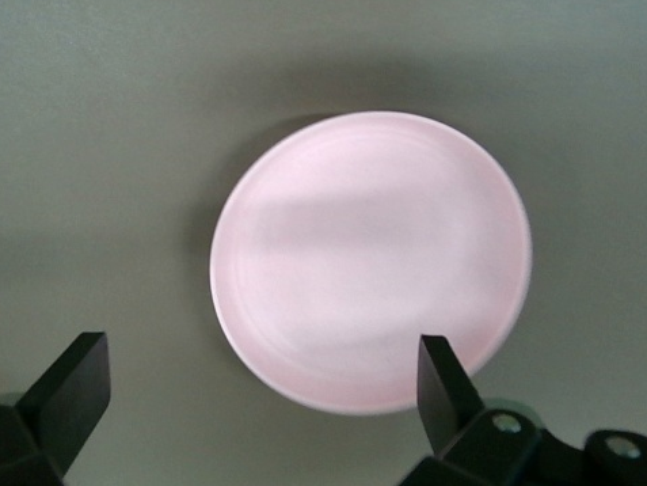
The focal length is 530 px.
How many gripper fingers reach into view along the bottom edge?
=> Two gripper fingers reach into view.
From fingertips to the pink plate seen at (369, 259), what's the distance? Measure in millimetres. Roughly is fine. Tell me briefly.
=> approx 197 millimetres
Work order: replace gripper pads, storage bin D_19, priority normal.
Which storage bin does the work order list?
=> The work order lists storage bin D_19.
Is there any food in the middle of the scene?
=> No, there isn't any.
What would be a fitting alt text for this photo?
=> A round, pale pink plate rests on a plain grey surface, with dark gripper fingers in the lower corners.
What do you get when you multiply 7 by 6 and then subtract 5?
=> You get 37.
